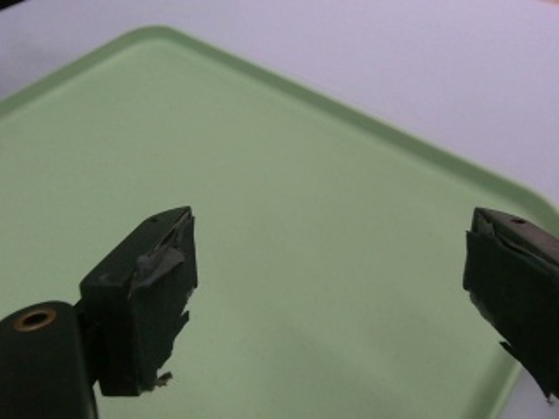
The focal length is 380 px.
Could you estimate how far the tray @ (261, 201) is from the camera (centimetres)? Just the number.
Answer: 23.2
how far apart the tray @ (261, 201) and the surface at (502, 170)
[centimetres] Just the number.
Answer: 14.9
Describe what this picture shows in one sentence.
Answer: A robot gripper's two dark, worn fingers are held open over an empty light green tray on a pale surface.
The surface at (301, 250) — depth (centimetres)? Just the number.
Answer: 20.9
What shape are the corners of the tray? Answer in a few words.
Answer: Rounded
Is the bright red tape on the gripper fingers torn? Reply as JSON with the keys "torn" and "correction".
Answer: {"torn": true, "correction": "The torn covering on the gripper fingers is dark, nearly black, not bright red."}
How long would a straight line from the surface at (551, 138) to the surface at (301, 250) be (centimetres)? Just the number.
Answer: 17.9
